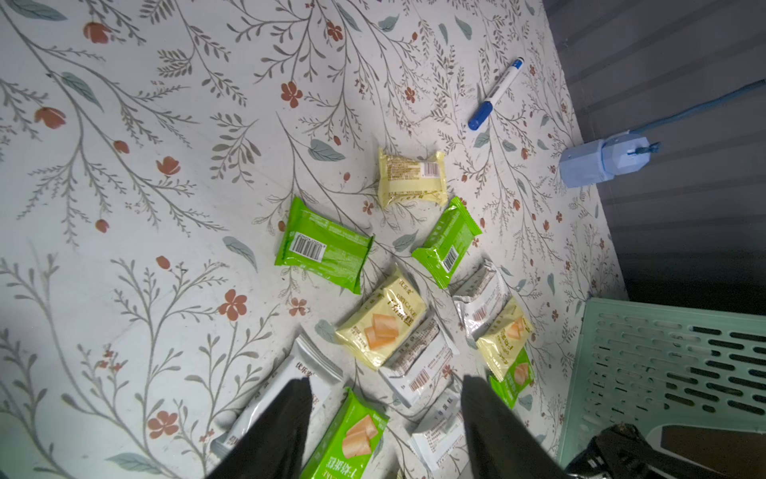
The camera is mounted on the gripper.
Distance from the fingertips to the green packet at (352, 435): 16.6 cm.
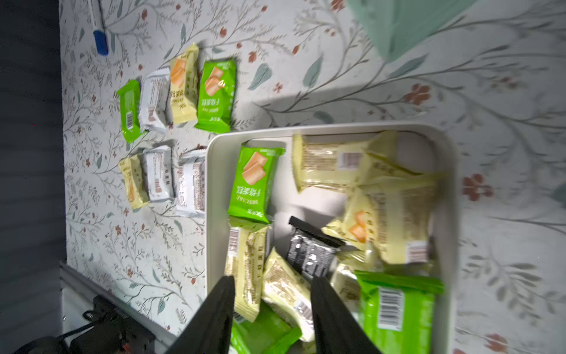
Distance from the fingertips to the storage box at (211, 184): 12.1 cm.
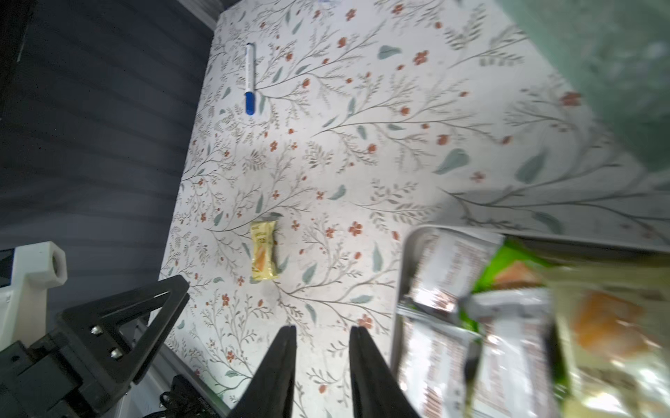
Distance from the fingertips to the box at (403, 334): 12.6 cm.
